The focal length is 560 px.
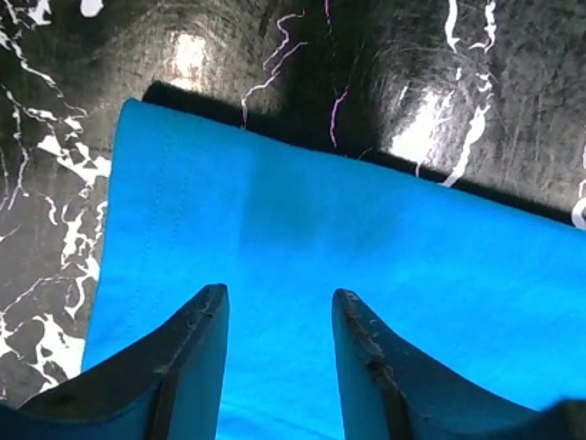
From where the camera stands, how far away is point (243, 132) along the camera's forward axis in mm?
159

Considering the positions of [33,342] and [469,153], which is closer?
[469,153]

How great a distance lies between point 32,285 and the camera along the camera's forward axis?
0.613ft

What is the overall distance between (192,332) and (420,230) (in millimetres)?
84

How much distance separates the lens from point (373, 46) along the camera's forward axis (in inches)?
5.90

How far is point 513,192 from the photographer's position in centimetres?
16.3

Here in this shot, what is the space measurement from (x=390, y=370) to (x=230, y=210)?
3.47 inches

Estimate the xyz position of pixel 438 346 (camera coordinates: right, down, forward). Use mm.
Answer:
(48, 42, 184)

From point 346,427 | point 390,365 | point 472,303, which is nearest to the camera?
point 390,365

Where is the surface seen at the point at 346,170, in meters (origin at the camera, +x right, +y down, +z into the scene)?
(0.015, -0.014, 0.161)

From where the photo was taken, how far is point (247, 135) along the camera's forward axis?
159 mm

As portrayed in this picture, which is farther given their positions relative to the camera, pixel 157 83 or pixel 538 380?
pixel 538 380

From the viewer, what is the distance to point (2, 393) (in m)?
0.207

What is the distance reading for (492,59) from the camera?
0.489 ft

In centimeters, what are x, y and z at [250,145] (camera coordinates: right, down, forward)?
(-1.2, -2.1, 15.8)

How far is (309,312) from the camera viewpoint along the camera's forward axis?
0.588 ft

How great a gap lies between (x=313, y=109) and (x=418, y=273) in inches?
2.35

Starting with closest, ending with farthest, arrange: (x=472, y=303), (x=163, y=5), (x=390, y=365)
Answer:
1. (x=390, y=365)
2. (x=163, y=5)
3. (x=472, y=303)

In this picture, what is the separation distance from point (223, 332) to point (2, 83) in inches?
3.79

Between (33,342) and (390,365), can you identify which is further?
(33,342)

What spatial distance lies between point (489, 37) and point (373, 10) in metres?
0.031

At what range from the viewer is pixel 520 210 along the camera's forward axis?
0.164m
